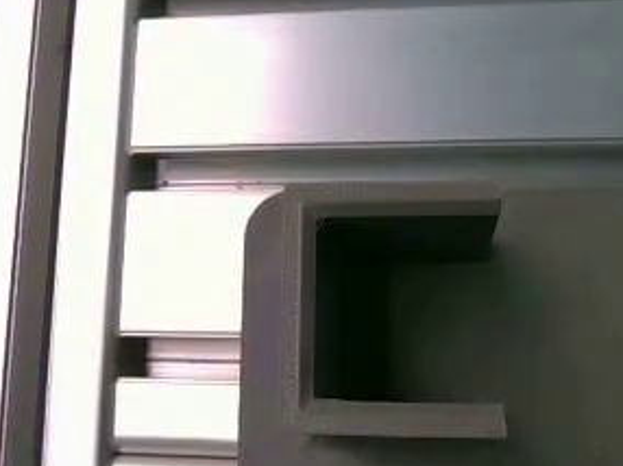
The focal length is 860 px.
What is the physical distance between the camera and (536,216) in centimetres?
16.2

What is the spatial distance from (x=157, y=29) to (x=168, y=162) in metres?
0.028

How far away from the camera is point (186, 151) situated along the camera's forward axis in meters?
0.176

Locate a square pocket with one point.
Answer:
(397, 319)

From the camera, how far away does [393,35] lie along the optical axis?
0.178m

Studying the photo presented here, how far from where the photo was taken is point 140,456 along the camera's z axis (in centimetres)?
16.8

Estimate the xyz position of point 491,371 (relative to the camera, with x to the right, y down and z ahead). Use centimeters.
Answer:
(3.2, 2.4, 15.2)

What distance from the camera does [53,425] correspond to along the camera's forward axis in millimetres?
169

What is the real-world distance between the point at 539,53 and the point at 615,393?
0.225 ft

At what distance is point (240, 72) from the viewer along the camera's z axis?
0.587ft

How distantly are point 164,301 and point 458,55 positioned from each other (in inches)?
3.04

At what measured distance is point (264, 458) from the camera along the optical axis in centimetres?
14.8

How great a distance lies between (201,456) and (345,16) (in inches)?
3.67

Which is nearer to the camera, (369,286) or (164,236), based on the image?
(369,286)

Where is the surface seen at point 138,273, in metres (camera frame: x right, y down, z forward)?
(-0.035, 0.008, 0.173)

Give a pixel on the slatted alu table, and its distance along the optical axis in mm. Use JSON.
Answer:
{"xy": [539, 79], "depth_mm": 174}

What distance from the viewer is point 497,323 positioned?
0.155 m
